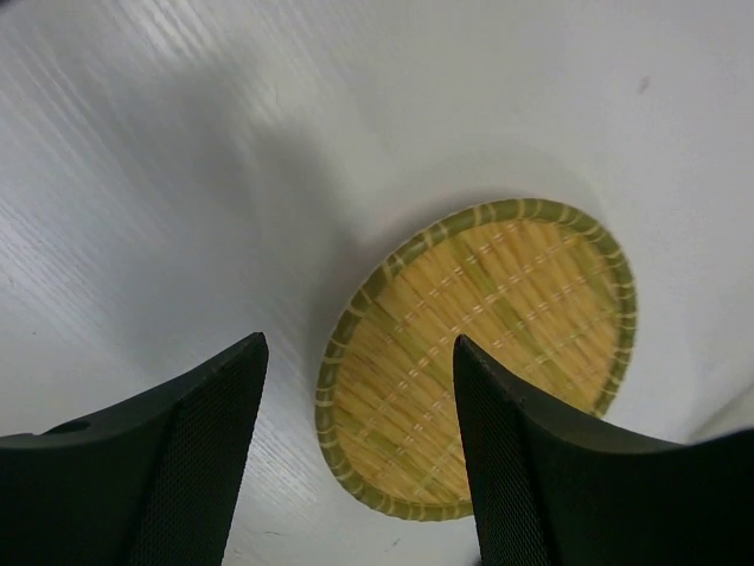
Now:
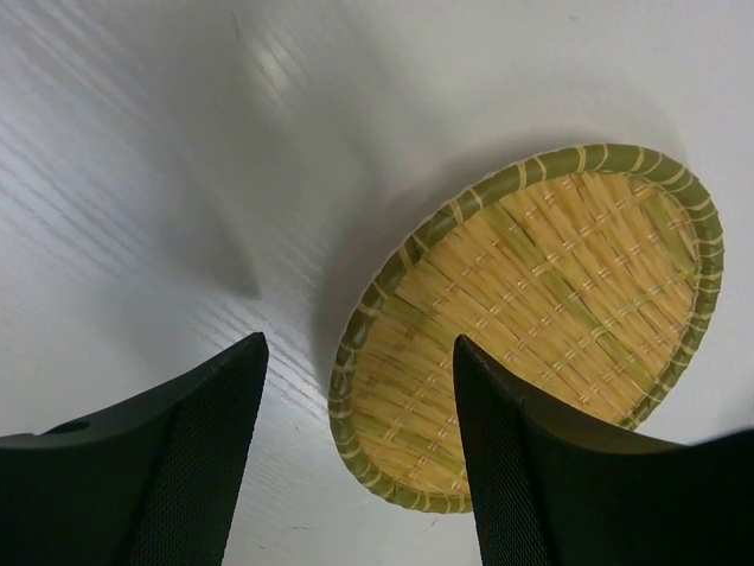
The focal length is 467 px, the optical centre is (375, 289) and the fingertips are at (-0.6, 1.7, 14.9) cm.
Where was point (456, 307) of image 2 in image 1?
[424, 322]
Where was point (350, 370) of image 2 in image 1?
[336, 363]
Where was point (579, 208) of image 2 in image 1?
[521, 248]
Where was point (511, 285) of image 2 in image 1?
[469, 309]
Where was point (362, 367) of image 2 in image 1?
[345, 364]
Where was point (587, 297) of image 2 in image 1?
[531, 326]
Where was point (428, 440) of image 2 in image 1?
[395, 445]
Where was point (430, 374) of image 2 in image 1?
[401, 381]
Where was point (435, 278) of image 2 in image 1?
[408, 293]
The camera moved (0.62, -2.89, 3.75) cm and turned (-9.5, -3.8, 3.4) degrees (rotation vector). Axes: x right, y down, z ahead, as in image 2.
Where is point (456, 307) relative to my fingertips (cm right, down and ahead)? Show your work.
Same point in image 1: (424, 322)
Lens distortion: small
Without the rotation = (424, 322) rotated by (9.5, 3.8, -3.4) degrees = (455, 240)
Parallax in y = 240 − 307 = -67 px
Pixels from centre = 240 − 289 = -49 px
Depth = (focal length × move down − pixels from centre × move ahead) / parallax = (467 × (-2.89) − (-49) × 3.75) / (-67) = (-1349.63 − (-183.75)) / (-67) = -1165.88 / (-67) = 17.4 cm
Right of the camera = (x − centre x) × depth / focal length = (456 − 375) × 17.4 / 467 = 3.0 cm
Down from the camera = (y − centre y) × depth / focal length = (307 − 289) × 17.4 / 467 = 0.7 cm
From the fingertips = (right, down, depth) − fingertips = (3.0, 0.7, 17.4) − (-0.6, 1.7, 14.9) = (3.6, -1.0, 2.5) cm
Between the fingers? no
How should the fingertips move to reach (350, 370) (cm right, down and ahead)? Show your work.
Same point in image 1: (336, 363)
Lens distortion: small
Without the rotation = (336, 363) rotated by (9.5, 3.8, -3.4) degrees = (370, 286)
Parallax in y = 286 − 370 = -84 px
Pixels from centre = 286 − 289 = -3 px
Depth = (focal length × move down − pixels from centre × move ahead) / parallax = (467 × (-2.89) − (-3) × 3.75) / (-84) = (-1349.63 − (-11.25)) / (-84) = -1338.38 / (-84) = 15.9 cm
Right of the camera = (x − centre x) × depth / focal length = (350 − 375) × 15.9 / 467 = -0.9 cm
Down from the camera = (y − centre y) × depth / focal length = (370 − 289) × 15.9 / 467 = 2.8 cm
From the fingertips = (right, down, depth) − fingertips = (-0.9, 2.8, 15.9) − (-0.6, 1.7, 14.9) = (-0.3, 1.1, 1.0) cm
Between the fingers? maybe
